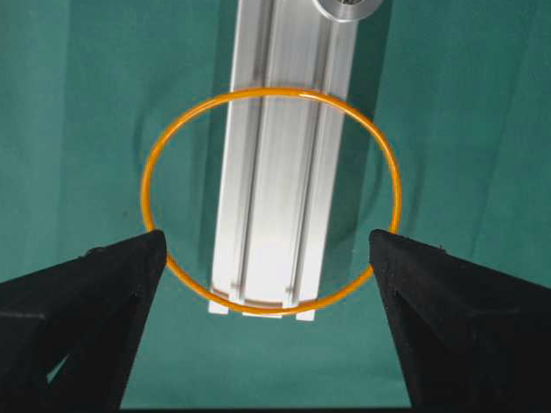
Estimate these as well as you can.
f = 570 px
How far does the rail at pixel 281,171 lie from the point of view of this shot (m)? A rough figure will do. ~0.30m
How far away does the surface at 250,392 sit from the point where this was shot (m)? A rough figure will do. ~0.37m
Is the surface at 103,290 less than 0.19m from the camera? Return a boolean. true
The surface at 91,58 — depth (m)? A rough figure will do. ~0.30m
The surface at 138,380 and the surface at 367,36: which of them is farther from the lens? the surface at 138,380
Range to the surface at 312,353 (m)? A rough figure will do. ~0.37m
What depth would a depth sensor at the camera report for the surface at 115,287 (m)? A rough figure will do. ~0.11m
